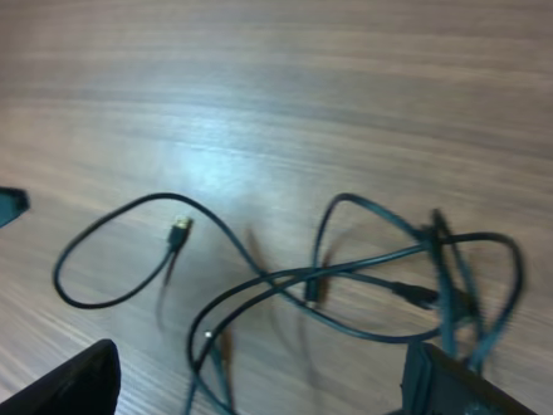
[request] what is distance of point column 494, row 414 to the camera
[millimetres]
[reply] 63 millimetres
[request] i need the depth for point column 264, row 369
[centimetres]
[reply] 36.9 centimetres
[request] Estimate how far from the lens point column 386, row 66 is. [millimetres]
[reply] 374 millimetres
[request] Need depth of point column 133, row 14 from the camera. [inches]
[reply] 20.3 inches
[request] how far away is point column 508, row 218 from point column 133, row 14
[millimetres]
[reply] 483 millimetres
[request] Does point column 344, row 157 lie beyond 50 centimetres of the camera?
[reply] no
